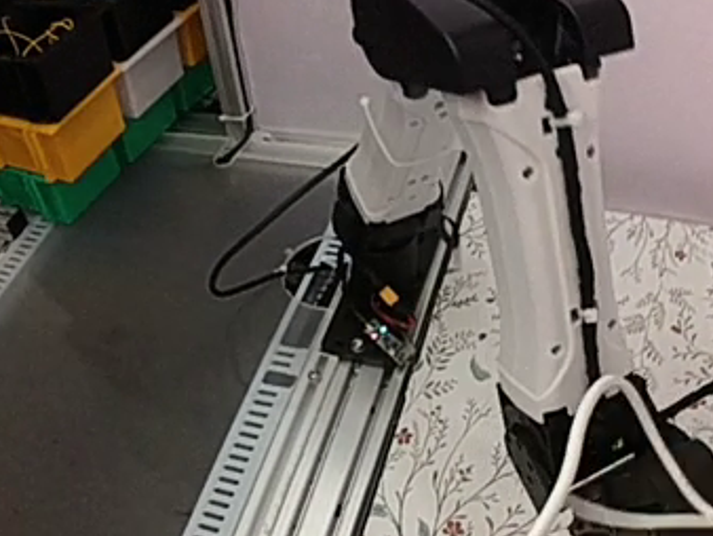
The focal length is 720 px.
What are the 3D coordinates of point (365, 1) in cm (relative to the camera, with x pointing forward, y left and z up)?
(35.3, -0.2, 13.7)

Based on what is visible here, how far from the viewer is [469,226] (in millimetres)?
743

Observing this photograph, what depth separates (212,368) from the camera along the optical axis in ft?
2.11

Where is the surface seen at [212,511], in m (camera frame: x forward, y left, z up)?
(0.541, 0.118, -0.191)

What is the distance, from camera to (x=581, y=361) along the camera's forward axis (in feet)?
1.13

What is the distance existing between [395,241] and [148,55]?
0.39 m

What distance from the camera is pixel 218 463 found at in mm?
574

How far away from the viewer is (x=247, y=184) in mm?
829

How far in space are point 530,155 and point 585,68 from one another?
0.153 ft

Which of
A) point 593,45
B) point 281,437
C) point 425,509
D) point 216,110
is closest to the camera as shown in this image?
point 593,45

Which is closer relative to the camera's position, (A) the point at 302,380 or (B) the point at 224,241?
(A) the point at 302,380

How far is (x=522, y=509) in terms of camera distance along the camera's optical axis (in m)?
0.52

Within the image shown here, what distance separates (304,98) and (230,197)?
148 mm

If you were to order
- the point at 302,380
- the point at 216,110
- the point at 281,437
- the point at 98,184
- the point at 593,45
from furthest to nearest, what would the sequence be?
the point at 216,110 > the point at 98,184 > the point at 302,380 > the point at 281,437 > the point at 593,45

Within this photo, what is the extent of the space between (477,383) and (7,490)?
16.86 inches

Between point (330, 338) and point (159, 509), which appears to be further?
point (330, 338)

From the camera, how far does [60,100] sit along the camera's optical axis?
678mm

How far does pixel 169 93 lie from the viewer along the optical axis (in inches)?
35.32

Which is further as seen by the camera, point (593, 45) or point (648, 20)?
point (648, 20)

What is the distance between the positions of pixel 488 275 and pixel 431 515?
258 mm

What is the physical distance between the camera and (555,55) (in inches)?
12.26

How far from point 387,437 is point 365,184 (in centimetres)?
20.6

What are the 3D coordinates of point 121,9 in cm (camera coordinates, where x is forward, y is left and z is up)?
(71.4, 25.8, 27.2)
